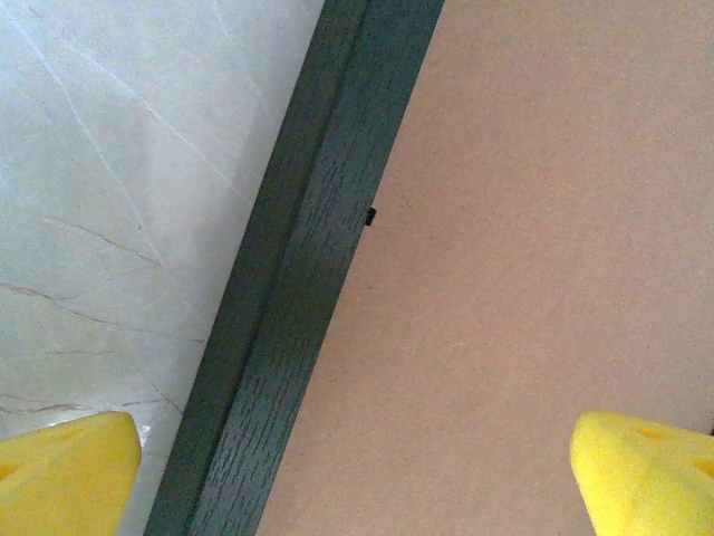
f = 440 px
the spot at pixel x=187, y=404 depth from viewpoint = 4.5 inches
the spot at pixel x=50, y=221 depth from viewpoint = 3.6 inches
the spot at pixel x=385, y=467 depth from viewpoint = 6.3 inches
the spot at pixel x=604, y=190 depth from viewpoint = 7.6 inches
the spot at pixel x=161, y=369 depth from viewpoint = 4.3 inches
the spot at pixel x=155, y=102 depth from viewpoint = 3.8 inches
